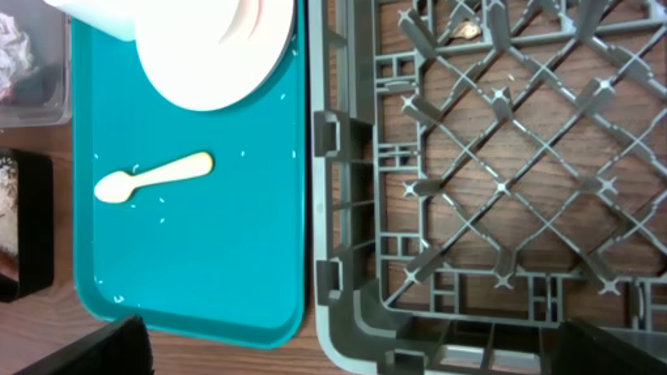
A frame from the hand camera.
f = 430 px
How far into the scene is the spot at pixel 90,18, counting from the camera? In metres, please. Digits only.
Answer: 0.428
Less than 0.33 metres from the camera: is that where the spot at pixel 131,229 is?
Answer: no
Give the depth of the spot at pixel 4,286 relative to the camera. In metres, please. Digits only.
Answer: 0.568
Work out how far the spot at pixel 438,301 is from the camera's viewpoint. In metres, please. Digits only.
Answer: 0.331
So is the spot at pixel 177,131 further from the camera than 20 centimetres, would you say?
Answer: yes
